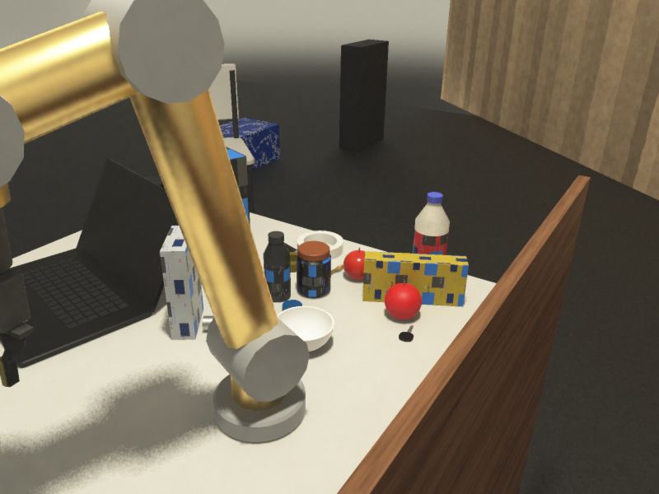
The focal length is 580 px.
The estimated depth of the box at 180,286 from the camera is 96.2 cm.
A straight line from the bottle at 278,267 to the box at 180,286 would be 19.7 cm long.
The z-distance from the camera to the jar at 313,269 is 110.2 cm.
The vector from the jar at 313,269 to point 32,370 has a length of 50.3 cm.
